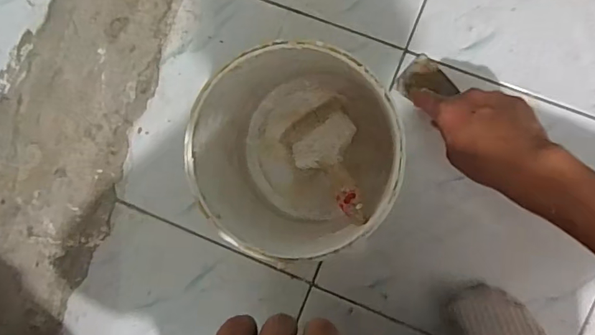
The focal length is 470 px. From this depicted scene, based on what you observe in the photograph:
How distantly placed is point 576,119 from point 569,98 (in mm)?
26

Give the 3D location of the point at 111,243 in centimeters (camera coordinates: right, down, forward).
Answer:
(-24.4, 10.0, 61.1)

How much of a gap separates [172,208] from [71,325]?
220mm

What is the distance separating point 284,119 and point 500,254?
0.295 m

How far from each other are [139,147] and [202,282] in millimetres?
191

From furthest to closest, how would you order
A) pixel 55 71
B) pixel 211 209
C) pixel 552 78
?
pixel 55 71, pixel 552 78, pixel 211 209

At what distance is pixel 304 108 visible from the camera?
0.559m

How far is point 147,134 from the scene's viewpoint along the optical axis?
59.1 centimetres

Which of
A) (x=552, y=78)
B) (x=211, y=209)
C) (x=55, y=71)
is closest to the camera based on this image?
(x=211, y=209)

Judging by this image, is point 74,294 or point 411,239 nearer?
point 411,239

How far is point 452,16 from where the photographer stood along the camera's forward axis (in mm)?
524

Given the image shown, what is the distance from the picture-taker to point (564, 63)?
19.96 inches

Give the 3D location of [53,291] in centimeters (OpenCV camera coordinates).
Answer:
(-32.7, 16.6, 62.3)

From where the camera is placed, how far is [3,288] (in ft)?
2.083

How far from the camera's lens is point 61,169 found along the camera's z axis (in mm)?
600

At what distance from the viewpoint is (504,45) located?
1.696 ft

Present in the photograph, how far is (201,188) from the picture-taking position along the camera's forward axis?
1.303 ft

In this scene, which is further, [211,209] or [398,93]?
[398,93]

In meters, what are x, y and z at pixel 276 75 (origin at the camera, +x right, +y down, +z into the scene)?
(-0.024, -0.108, 0.546)

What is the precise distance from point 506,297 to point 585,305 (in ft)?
0.290

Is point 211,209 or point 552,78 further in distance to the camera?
point 552,78

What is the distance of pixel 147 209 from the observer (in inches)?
23.64

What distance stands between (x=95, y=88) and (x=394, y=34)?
37.4cm
